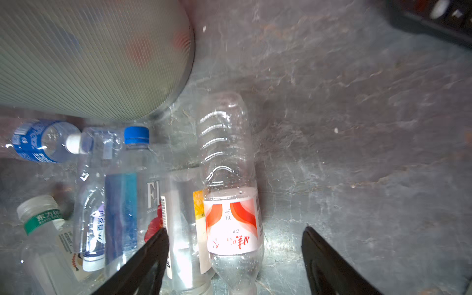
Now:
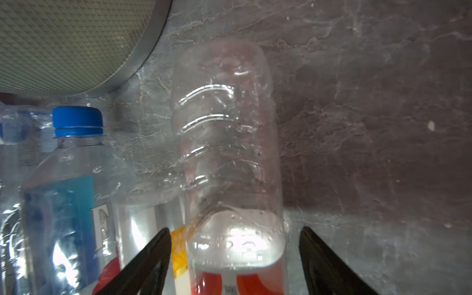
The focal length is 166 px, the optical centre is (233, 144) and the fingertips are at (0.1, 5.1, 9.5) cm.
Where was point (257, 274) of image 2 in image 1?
[240, 202]
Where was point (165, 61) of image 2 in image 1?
[187, 100]
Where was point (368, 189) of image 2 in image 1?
[308, 169]
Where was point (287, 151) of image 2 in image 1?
[260, 149]
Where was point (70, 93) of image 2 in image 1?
[128, 119]
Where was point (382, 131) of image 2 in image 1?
[311, 135]
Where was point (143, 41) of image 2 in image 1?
[176, 89]
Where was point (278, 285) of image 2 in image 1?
[252, 210]
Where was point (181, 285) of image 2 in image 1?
[199, 223]
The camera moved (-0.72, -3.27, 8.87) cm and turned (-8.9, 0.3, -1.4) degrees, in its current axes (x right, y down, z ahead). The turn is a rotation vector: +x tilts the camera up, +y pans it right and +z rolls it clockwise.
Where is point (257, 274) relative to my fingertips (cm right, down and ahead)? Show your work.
Same point in image 1: (240, 202)
Lens distortion: small
Corrected for the turn = (240, 202) rotated by (8.9, -0.3, 1.4) degrees = (238, 174)
Parallax in y = 174 - 274 = -100 px
Pixels from centre = 174 - 144 = 30 px
Depth = (focal length × move down - pixels from centre × move ahead) / parallax = (166 × (-3.27) - 30 × 8.87) / (-100) = (-542.82 - 266.1) / (-100) = -808.92 / (-100) = 8.1 cm
Right of the camera ≈ 1.2 cm
Down from the camera ≈ 5.9 cm
Offset = (right, down, depth) - fingertips = (1.2, 5.9, 8.1) - (0.1, 5.1, 9.5) = (1.1, 0.8, -1.4) cm
Would the fingertips close on that exact spot? yes
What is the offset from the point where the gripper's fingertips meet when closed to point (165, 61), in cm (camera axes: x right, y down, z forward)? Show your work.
Same point in image 1: (187, 100)
Lens distortion: small
Corrected for the turn = (187, 100) rotated by (8.9, -0.3, 1.4) degrees = (185, 70)
Parallax in x = 185 - 165 = 20 px
Pixels from centre = 185 - 233 = -48 px
Depth = (focal length × move right - pixels from centre × move ahead) / parallax = (166 × (-0.72) - (-48) × 8.87) / 20 = (-119.52 - (-425.76)) / 20 = 306.24 / 20 = 15.3 cm
Right of the camera ≈ -6.2 cm
Down from the camera ≈ -7.2 cm
Offset = (right, down, depth) - fingertips = (-6.2, -7.2, 15.3) - (0.1, 5.1, 9.5) = (-6.3, -12.3, 5.8) cm
Would the fingertips close on that exact spot? no
